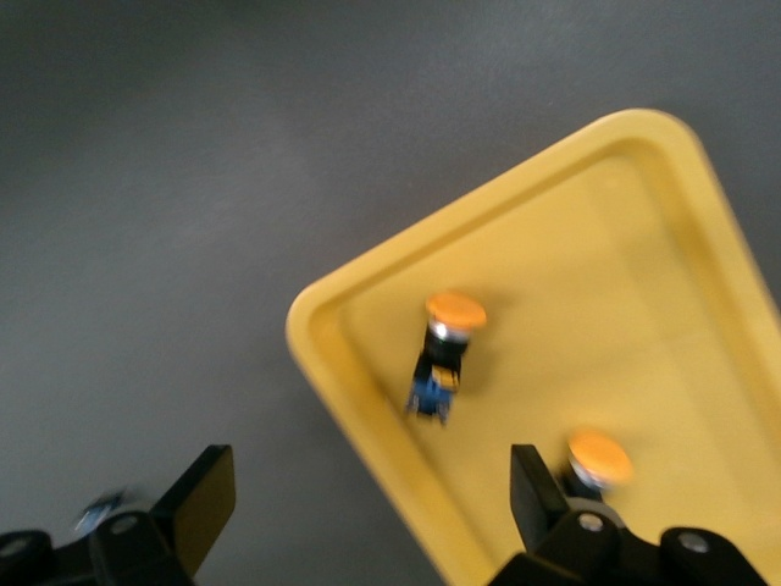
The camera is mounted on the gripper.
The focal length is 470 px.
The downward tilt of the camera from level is 69 deg.
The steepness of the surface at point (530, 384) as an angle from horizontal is 0 deg.
